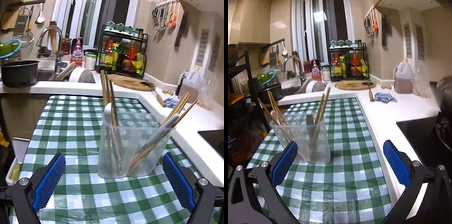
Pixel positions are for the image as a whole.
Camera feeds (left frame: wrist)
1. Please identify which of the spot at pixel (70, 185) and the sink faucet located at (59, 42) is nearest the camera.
The spot at pixel (70, 185)
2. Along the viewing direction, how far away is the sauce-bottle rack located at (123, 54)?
~44 inches
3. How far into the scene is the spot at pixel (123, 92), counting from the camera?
~30 inches
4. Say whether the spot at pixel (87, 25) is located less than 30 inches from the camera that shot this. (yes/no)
No
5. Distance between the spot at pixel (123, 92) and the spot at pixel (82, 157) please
~19 inches
